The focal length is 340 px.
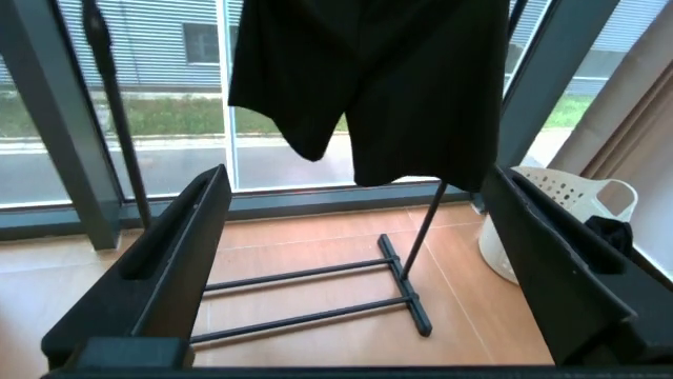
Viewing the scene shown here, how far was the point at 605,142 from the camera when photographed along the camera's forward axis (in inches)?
48.61

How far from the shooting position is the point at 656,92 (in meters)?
1.102

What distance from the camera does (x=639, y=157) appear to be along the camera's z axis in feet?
4.289

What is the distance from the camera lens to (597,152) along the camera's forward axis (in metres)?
1.261
